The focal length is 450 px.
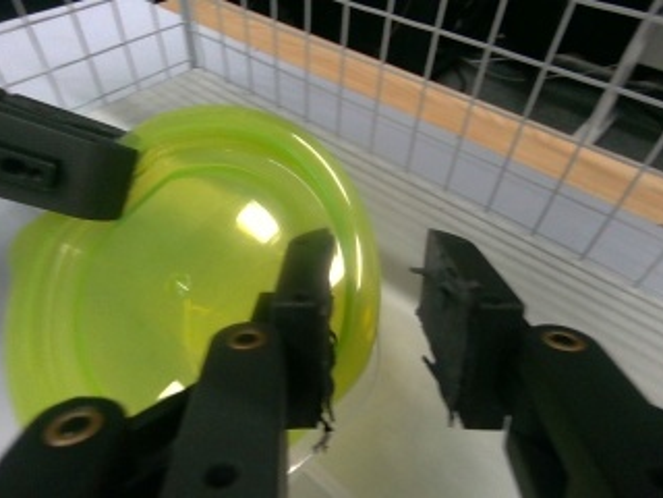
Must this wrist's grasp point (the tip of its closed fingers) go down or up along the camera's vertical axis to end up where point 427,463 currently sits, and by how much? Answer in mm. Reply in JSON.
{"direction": "down", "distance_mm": 67}

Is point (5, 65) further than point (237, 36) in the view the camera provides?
No

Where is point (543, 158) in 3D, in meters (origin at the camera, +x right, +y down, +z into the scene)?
(0.155, -0.066, 0.328)

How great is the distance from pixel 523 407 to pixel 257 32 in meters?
0.417

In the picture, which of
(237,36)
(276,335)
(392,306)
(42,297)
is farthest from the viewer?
(237,36)

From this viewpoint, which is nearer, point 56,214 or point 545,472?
point 545,472

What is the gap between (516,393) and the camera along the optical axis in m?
0.077

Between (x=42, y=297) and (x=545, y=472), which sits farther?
(x=42, y=297)

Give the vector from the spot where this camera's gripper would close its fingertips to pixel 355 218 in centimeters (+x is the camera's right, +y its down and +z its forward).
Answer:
(-0.3, -1.5, 1.2)

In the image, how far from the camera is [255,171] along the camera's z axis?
5.75 inches

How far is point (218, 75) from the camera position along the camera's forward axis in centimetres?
32.4

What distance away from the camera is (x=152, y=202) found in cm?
14.5

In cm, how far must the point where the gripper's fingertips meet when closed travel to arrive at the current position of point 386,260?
10.3

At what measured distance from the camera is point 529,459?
0.234ft

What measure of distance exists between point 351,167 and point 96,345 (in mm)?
174

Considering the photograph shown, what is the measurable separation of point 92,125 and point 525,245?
0.639 feet

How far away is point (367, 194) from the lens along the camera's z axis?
24.5 centimetres

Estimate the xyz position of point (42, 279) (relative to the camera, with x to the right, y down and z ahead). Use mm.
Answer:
(-80, 8, 124)

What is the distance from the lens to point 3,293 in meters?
0.208

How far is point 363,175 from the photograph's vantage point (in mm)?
256

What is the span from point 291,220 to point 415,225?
113mm

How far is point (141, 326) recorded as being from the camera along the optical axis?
0.118 m

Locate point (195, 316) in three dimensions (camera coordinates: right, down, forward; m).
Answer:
(-0.035, 0.018, 0.118)

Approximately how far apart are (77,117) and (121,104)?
16.6 centimetres

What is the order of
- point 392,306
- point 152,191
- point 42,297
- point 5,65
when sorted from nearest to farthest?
point 42,297, point 152,191, point 392,306, point 5,65

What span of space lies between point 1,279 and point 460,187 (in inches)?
9.37

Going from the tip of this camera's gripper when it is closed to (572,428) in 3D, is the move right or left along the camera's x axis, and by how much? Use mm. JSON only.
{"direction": "right", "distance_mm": 21}
